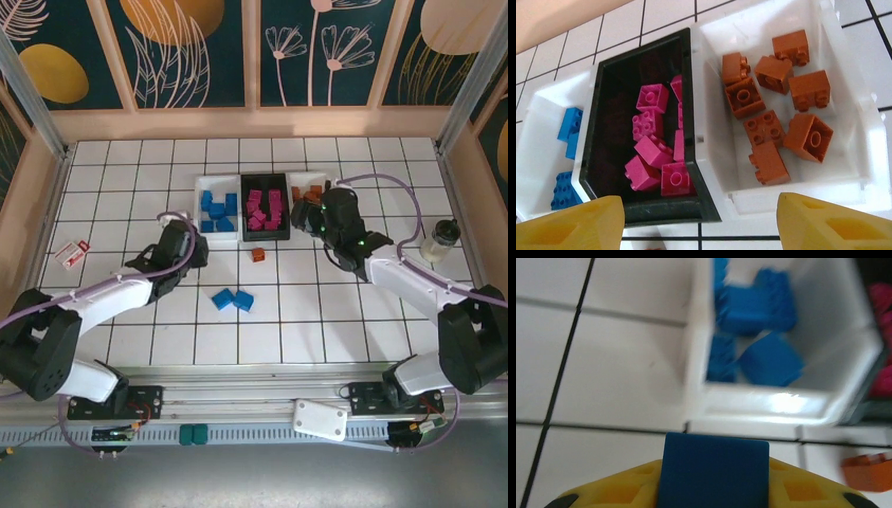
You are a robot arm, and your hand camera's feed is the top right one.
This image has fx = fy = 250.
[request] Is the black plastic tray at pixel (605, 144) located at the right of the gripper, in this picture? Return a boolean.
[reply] false
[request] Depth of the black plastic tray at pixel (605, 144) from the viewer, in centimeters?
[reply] 26.1 cm
